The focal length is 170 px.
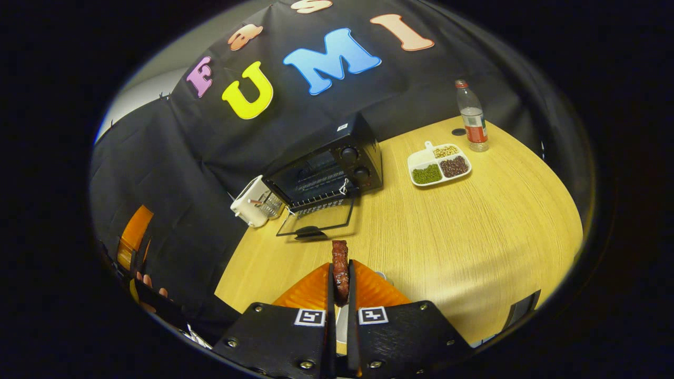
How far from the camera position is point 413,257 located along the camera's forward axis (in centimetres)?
24.4

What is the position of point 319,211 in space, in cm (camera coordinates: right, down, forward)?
(-5.1, 5.9, 46.1)

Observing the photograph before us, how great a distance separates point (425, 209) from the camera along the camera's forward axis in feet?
0.998

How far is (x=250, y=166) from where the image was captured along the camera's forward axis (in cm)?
87.0

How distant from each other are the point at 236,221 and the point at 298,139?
0.920 meters

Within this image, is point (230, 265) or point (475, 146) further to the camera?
point (230, 265)

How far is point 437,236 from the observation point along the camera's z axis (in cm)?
24.7

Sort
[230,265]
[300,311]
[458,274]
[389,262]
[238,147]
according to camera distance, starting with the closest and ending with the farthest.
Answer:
1. [300,311]
2. [458,274]
3. [389,262]
4. [230,265]
5. [238,147]

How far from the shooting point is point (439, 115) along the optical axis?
20.36 inches

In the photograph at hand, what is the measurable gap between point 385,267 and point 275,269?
296mm

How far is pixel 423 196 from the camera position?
1.091 feet

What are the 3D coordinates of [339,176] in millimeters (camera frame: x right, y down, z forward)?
(6, -58, 511)

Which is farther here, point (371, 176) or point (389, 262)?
point (371, 176)

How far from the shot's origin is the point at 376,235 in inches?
12.77

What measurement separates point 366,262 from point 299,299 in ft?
0.763

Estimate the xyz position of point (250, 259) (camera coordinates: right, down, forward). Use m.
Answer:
(-0.298, 0.257, 0.486)

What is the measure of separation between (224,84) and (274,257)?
0.966 metres

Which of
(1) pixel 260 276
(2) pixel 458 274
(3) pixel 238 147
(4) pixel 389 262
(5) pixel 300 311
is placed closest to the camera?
(5) pixel 300 311

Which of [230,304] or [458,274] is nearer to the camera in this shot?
[458,274]

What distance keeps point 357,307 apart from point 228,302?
0.566m

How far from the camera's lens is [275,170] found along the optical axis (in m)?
0.436

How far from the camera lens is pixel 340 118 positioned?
630mm

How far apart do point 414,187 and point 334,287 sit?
0.332 metres
